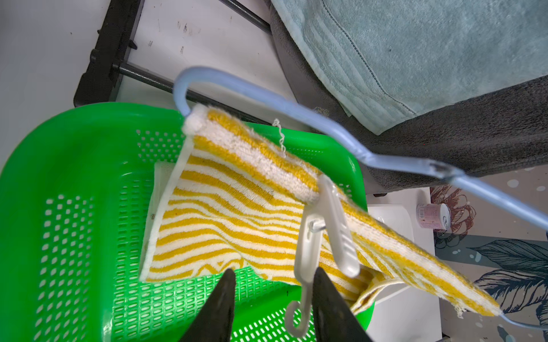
Which way does the light blue towel at x=400, y=57 need to move relative to the camera to reach the white plastic clothespin at x=322, y=214, farther or closer?
Answer: closer
To line up with the white plastic clothespin at x=322, y=214, should the gripper slide right or left?
Answer: right
in this photo, which way does the dark grey towel at x=486, y=134 have to slide to end up at the white plastic clothespin at x=322, y=214: right or left?
Answer: left
If the robot picked up the light blue towel at x=400, y=57 and carried it over to the white plastic clothespin at x=322, y=214, would it move up or down in the image?
Answer: down
Along the image's horizontal axis, which side of the jaws does the light blue towel at x=400, y=57 fall on?
Answer: right
quick one: in the image, would the light blue towel at x=400, y=57 go down or up to get to the dark grey towel at x=486, y=134?
Answer: down
From the camera's point of view, does the white plastic clothespin at x=322, y=214 need to move closer or farther to get to the dark grey towel at x=486, y=134?
Answer: farther
